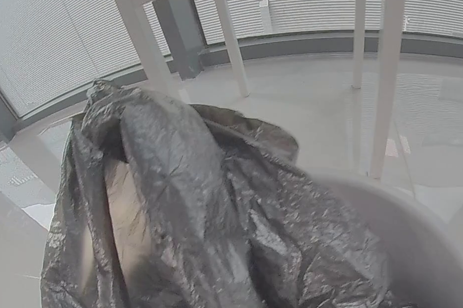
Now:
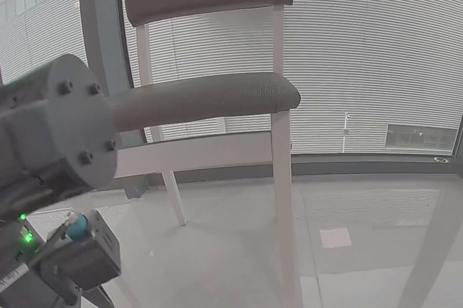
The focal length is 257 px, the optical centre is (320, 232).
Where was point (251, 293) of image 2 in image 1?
[327, 156]
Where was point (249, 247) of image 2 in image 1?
[322, 114]
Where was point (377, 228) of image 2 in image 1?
[462, 109]
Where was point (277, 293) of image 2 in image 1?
[356, 158]
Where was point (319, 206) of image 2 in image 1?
[396, 82]
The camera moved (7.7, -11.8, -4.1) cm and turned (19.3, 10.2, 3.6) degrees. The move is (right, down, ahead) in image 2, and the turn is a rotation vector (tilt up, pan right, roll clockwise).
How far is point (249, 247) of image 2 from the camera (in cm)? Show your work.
In image 1: (322, 114)
Lens distortion: too large to triangulate
Estimated depth ≈ 71.5 cm
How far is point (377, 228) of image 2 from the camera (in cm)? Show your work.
In image 1: (462, 109)
Lens distortion: too large to triangulate
Estimated depth ≈ 81.3 cm
